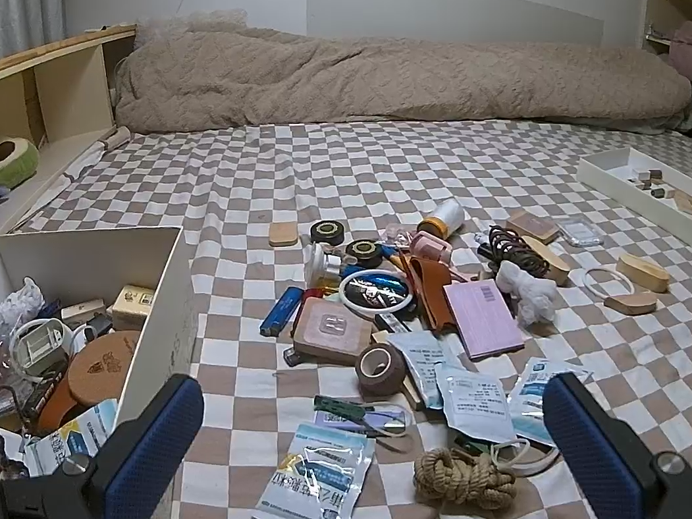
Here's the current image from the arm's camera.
Please work out how wide the tape roll at (378,367) is. Give it in centimeters. Answer in JSON.
=> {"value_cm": 4.4}
nearer the camera? the white box at (660,212) or the beige blanket
Answer in JSON.
=> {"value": "white box"}
